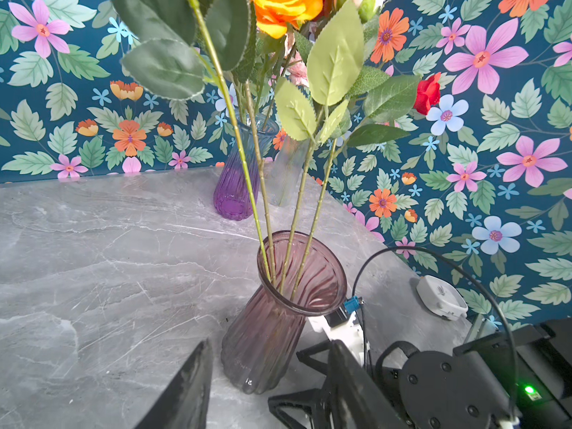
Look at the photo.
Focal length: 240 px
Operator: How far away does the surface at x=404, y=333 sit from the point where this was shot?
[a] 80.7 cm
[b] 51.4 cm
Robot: b
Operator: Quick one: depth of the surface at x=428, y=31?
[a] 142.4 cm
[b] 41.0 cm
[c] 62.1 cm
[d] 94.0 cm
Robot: c
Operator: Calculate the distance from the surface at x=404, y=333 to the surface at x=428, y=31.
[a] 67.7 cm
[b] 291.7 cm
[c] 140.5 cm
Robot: a
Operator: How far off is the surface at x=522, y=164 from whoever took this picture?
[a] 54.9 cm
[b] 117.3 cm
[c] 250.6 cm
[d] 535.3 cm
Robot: a
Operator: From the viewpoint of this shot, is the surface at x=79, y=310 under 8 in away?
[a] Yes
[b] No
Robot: b
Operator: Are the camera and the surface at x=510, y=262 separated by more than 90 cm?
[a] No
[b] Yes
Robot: a
